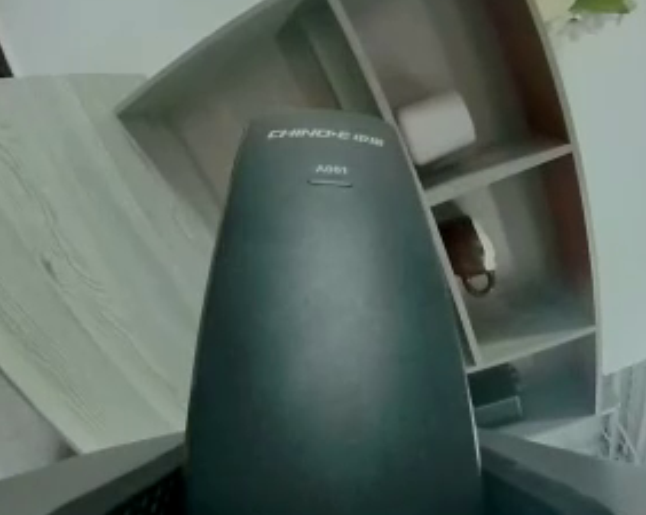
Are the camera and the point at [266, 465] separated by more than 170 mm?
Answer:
No
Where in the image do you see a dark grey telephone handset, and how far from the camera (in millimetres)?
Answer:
[331, 401], 81 mm
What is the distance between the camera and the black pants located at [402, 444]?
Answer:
I can't spot any black pants.
